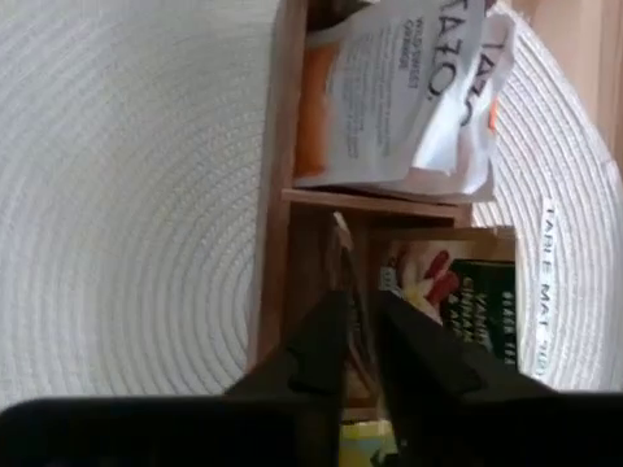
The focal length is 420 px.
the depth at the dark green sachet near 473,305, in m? 0.142 meters
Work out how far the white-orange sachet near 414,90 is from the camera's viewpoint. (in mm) 125 millimeters
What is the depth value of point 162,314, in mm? 186 millimeters
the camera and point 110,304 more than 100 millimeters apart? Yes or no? yes
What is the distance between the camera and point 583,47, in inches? 8.9 inches
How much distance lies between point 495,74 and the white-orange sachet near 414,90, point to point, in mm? 28 millimeters
